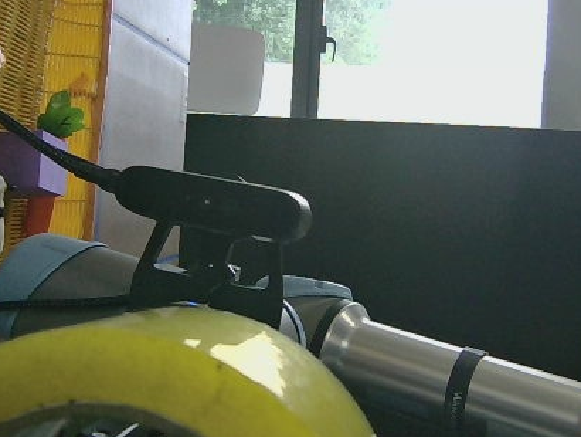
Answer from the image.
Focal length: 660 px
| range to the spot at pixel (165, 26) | 121.1 centimetres. |
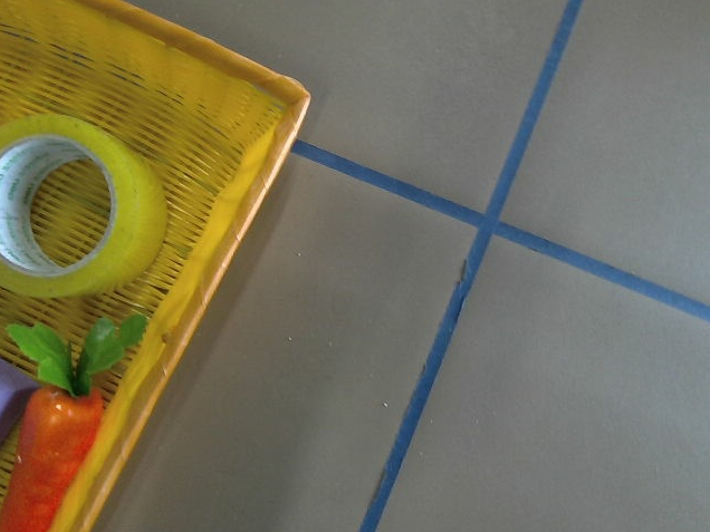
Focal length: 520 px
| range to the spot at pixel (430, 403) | 34.6 centimetres. |
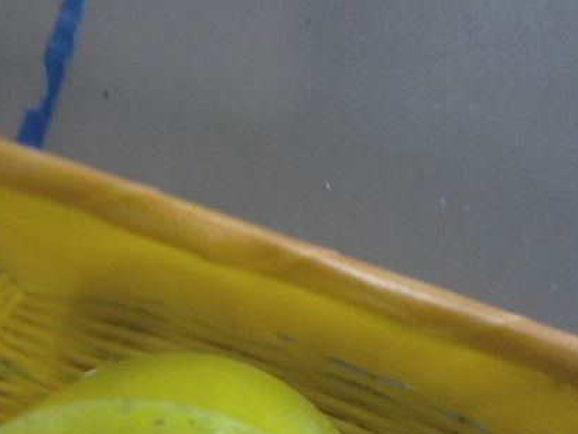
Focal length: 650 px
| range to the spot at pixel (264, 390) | 11.8 centimetres. |
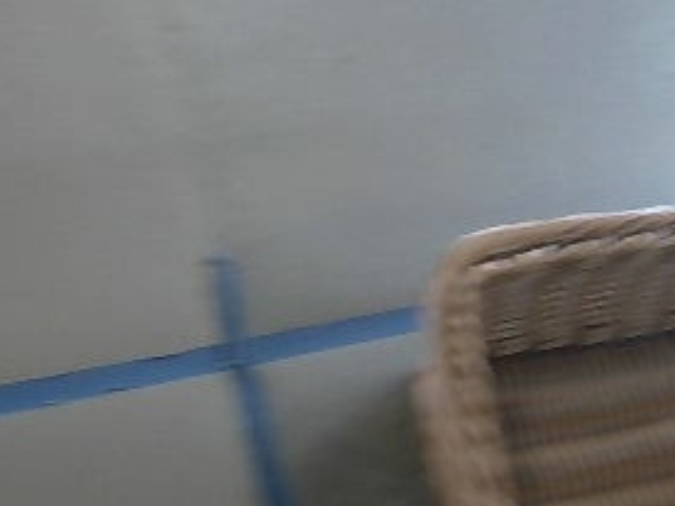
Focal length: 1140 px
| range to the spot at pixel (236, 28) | 44.8 centimetres. |
